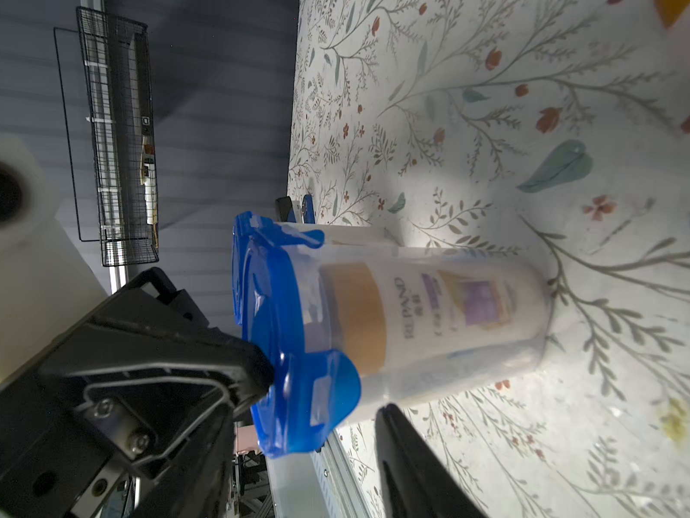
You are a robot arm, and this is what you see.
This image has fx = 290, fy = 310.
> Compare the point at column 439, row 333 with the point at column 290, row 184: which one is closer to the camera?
the point at column 439, row 333
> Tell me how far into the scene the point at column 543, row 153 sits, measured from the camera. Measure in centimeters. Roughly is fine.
17 centimeters
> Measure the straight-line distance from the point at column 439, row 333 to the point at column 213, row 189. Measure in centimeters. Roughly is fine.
65 centimeters
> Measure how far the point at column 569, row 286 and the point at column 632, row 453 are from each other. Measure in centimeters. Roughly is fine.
7 centimeters
